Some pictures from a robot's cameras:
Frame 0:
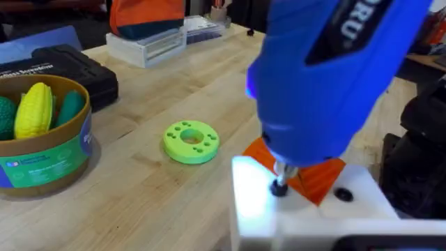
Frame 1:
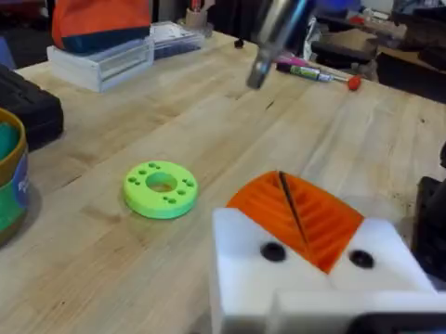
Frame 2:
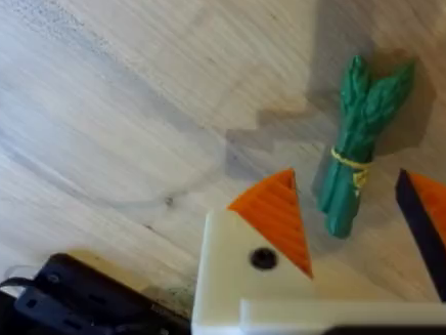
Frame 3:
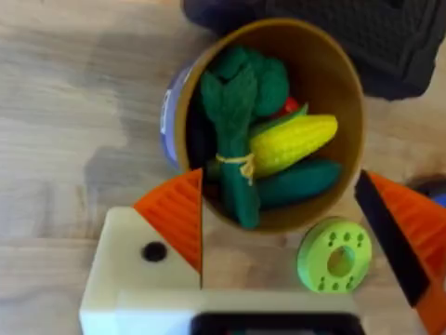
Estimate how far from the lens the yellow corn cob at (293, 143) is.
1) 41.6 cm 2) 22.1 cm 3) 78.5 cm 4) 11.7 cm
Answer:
2) 22.1 cm
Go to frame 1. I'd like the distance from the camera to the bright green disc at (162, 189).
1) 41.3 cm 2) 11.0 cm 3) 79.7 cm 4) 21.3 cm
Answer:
1) 41.3 cm
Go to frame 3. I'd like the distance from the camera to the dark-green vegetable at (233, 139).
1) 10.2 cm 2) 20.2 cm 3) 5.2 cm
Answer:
2) 20.2 cm
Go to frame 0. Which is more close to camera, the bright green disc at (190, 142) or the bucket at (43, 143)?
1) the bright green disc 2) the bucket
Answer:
2) the bucket
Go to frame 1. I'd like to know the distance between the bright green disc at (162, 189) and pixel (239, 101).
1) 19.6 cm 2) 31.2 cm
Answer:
2) 31.2 cm
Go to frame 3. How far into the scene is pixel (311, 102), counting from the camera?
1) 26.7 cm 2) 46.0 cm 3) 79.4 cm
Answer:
1) 26.7 cm
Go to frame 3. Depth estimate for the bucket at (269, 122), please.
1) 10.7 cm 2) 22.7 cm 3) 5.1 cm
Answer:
2) 22.7 cm
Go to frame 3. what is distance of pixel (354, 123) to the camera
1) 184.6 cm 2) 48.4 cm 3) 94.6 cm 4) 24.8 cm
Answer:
4) 24.8 cm
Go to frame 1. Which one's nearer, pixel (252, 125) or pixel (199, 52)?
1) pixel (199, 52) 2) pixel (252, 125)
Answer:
2) pixel (252, 125)
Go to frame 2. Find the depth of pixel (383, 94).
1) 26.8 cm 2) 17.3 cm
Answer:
2) 17.3 cm
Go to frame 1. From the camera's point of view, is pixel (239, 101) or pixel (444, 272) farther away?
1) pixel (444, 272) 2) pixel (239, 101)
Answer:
2) pixel (239, 101)
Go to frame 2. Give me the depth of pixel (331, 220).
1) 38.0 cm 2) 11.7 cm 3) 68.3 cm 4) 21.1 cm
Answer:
4) 21.1 cm
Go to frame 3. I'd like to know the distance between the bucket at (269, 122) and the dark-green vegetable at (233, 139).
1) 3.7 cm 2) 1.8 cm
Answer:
1) 3.7 cm
